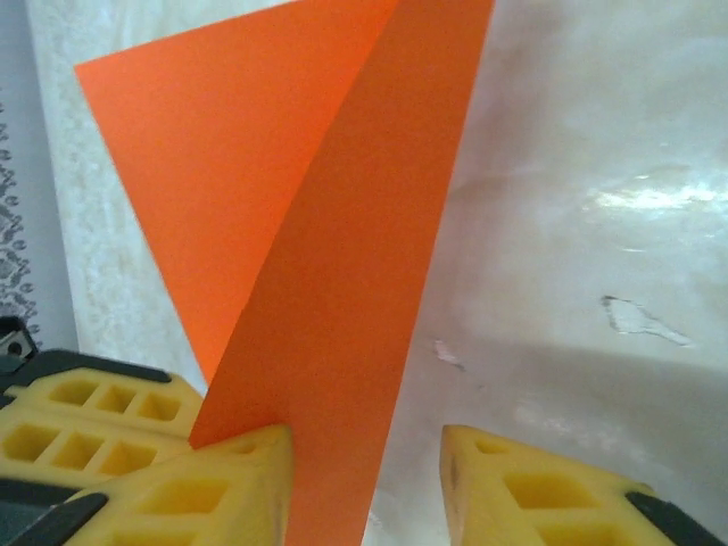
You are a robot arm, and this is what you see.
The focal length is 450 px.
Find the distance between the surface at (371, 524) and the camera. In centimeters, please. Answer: approximately 17.0 cm
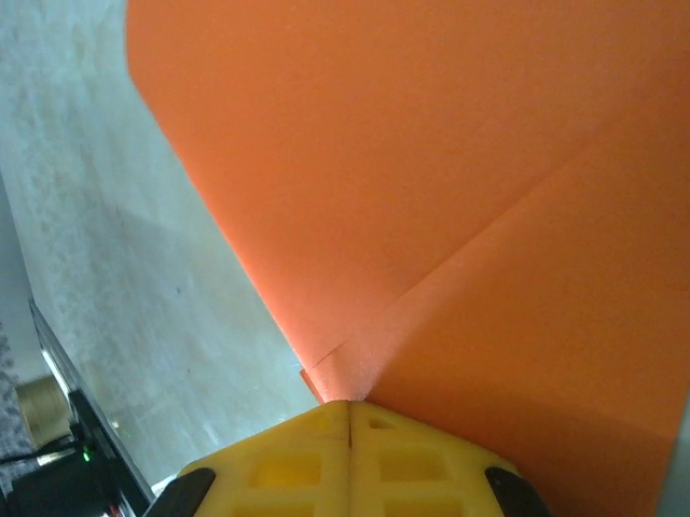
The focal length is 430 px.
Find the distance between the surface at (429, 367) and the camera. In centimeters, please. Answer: approximately 7.6 cm
